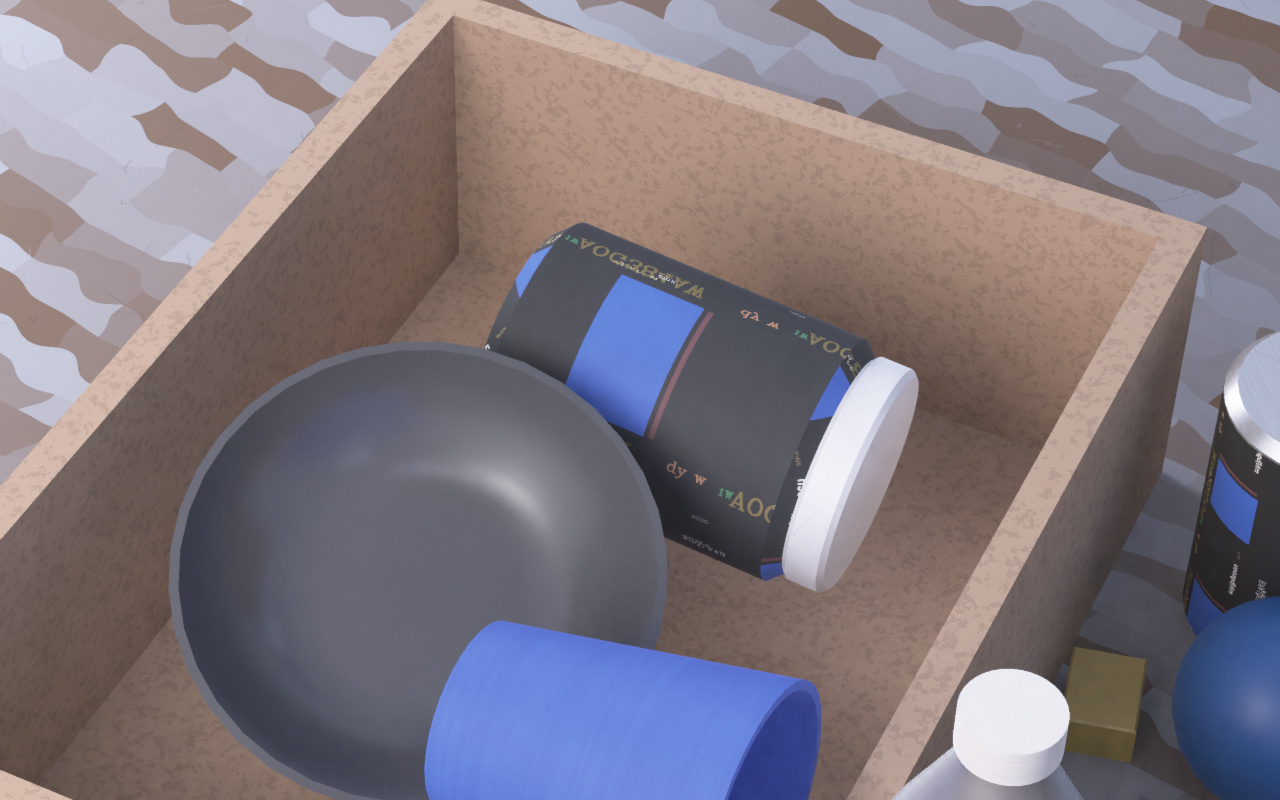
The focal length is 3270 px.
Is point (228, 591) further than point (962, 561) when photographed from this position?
No

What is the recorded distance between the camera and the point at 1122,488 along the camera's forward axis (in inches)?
44.81

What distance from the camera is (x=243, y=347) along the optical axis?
1.13 metres

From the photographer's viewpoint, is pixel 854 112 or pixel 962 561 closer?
pixel 962 561

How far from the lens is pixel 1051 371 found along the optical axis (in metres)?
1.18

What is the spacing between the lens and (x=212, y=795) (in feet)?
3.57

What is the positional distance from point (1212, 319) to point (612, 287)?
1.028 ft

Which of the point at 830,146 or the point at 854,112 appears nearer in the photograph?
the point at 830,146

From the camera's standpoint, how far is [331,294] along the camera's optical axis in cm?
118.3

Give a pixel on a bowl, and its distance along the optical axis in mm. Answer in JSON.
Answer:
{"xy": [399, 551], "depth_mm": 1043}

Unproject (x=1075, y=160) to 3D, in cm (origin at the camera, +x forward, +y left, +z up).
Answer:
(133.8, -17.8, 9.8)

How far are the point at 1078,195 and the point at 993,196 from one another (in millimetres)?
30

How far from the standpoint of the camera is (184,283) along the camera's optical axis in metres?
1.09

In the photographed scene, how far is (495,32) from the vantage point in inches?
47.23

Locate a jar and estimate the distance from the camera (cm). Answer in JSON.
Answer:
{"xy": [718, 400], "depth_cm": 104.1}

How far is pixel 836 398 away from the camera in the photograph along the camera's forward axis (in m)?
1.04

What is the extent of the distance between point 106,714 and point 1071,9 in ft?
1.80

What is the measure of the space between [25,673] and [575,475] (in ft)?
0.62

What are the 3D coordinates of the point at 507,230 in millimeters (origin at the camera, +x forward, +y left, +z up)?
(1264, 51, 66)
